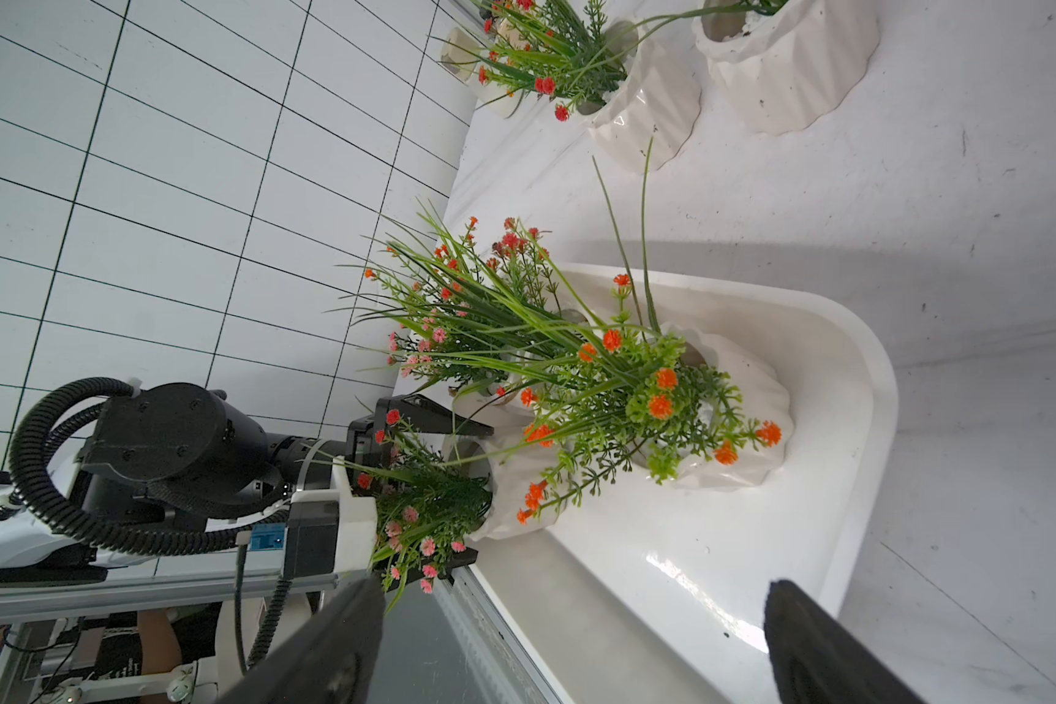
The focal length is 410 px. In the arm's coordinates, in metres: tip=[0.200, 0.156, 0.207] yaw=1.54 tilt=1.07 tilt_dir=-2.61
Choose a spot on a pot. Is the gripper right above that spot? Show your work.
Pot: at (790, 67)
Spot straight below the gripper: (823, 568)
Gap right in the picture ~ 0.049 m (measured parallel to the ground, though from here the point appears left of the landing spot)
Gap up in the picture ~ 0.262 m
Picture right, in the arm's axes = (cos(yaw), sin(yaw)) = (cos(1.54), sin(1.54)) = (0.031, 1.000)
Picture up, in the arm's axes = (-sin(yaw), cos(yaw)) = (-1.000, 0.031)
Move = gap right * picture right + gap up * picture up = 0.049 * (0.031, 1.000) + 0.262 * (-1.000, 0.031) = (-0.260, 0.057) m
Goal = tip + move = (0.200, 0.156) + (-0.260, 0.057) = (-0.060, 0.213) m
Distance to move = sqrt((-0.260)**2 + 0.057**2) = 0.266 m
Lined up (within 0.02 m)? 0.266 >= 0.02, so no
